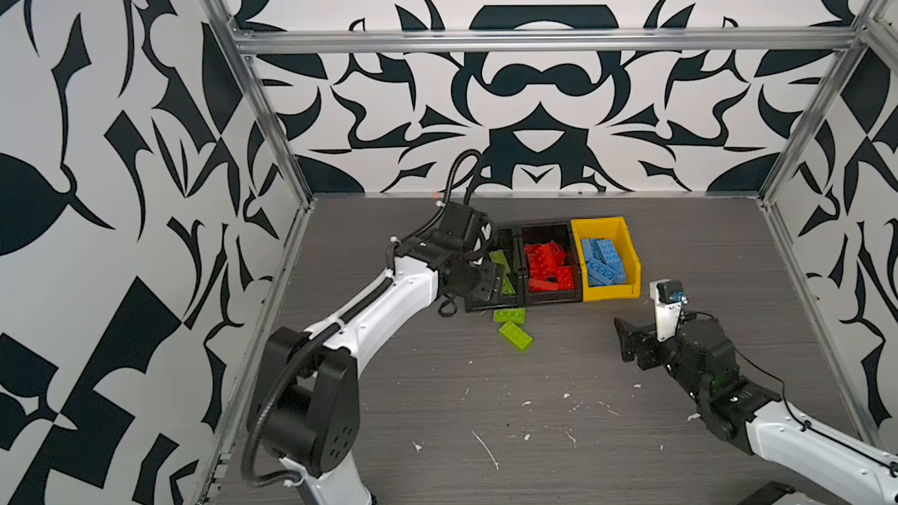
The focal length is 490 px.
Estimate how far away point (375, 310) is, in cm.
53.9
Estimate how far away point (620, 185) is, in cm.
129.1
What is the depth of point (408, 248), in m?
0.65
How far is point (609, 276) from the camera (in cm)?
102.7
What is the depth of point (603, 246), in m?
1.08
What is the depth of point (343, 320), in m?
0.50
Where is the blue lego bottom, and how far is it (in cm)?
(606, 266), 105.1 cm
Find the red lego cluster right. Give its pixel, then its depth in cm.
(548, 270), 104.5 cm
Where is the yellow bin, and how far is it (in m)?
(614, 229), 1.107 m
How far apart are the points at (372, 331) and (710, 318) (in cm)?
44.8
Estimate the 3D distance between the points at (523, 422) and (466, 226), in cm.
39.3
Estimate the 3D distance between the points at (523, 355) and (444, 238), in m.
0.36
